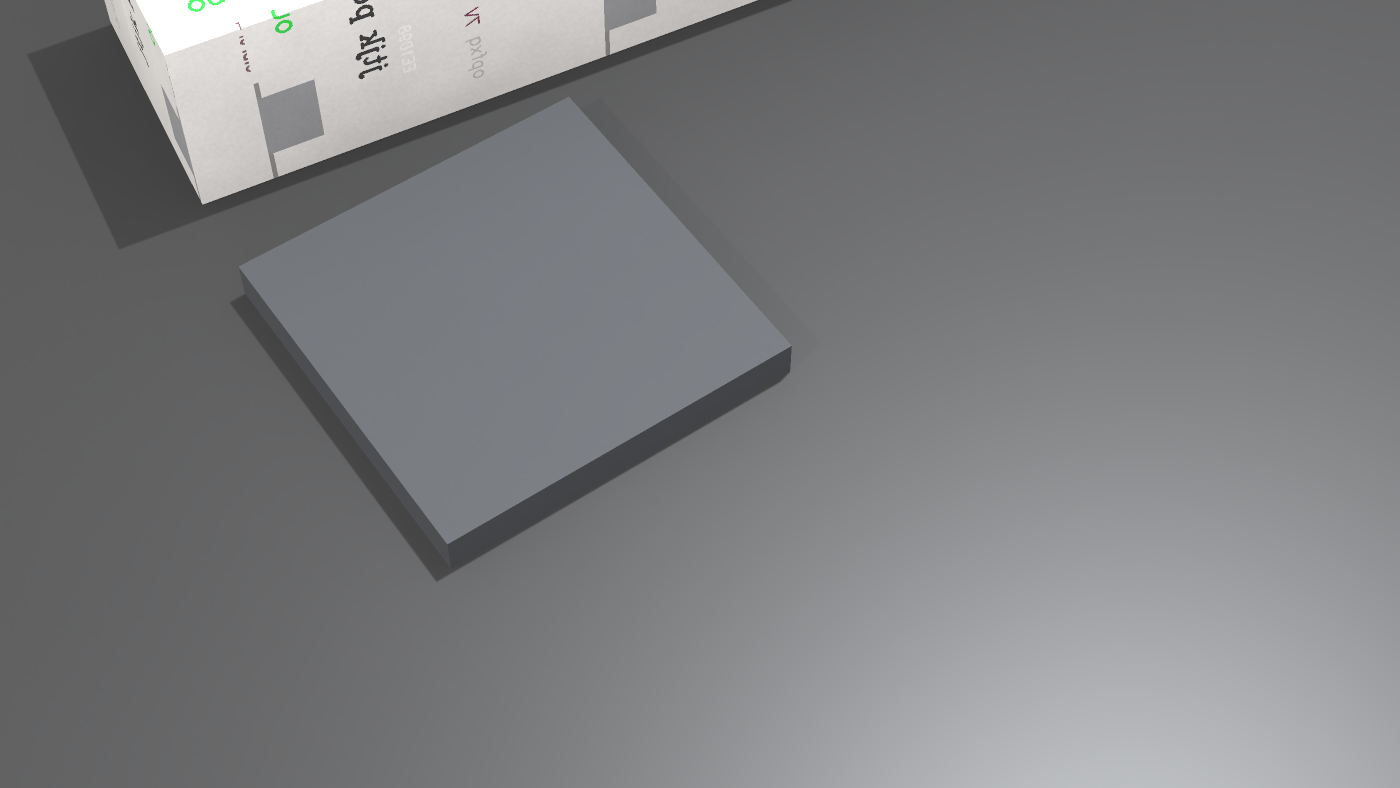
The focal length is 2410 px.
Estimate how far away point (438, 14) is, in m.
0.404
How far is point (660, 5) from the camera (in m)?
0.429
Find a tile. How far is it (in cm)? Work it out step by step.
Pixel: (513, 327)
Edges: (340, 420), (681, 222)
Apparent size = sqrt((681 - 340)^2 + (420 - 222)^2) = 394 px
Physical size ≈ 6.6 cm
Depth = focal length * physical size / apparent size = 2410 * 6.6 / 394 = 40.4 cm
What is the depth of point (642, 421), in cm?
37.9
